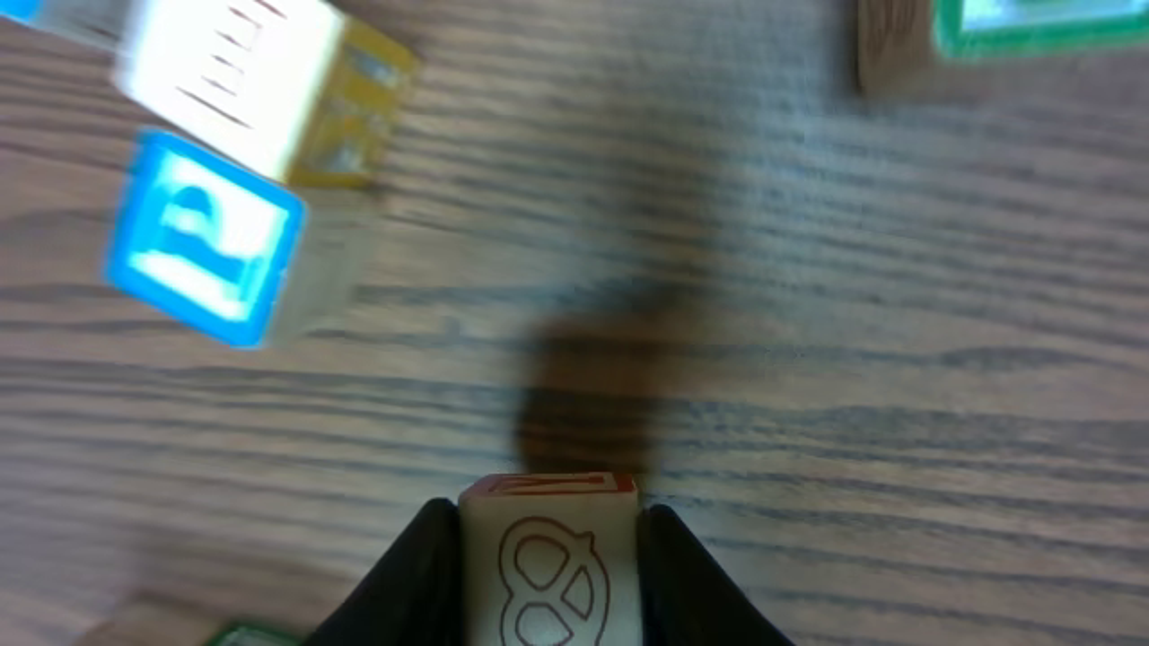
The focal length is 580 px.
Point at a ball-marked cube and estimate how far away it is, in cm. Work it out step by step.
Position in the image: (241, 252)
Edges: (213, 334), (260, 177)
Span in the image = sqrt((260 - 213)**2 + (334 - 177)**2) = 164 px
Real span ~ 2.9 cm
Distance = focal length * real span / span in the image = 580 * 2.9 / 164 = 10.3 cm
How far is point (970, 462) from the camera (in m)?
0.115
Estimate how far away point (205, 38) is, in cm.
9.0
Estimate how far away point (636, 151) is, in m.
0.114
